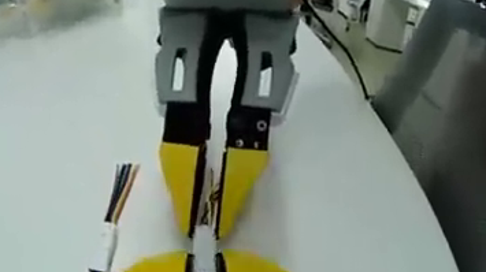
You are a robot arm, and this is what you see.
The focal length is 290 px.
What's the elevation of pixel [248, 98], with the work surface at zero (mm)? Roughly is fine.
82 mm.

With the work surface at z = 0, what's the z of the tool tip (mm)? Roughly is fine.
45 mm.

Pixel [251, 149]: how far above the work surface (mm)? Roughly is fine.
65 mm.

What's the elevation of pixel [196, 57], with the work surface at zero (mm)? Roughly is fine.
96 mm.

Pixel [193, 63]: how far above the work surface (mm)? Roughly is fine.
93 mm.

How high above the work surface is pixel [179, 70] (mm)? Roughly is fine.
89 mm.

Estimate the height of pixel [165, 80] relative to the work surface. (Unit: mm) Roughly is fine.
85 mm.

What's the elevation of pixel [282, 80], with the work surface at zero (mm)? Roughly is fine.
90 mm.

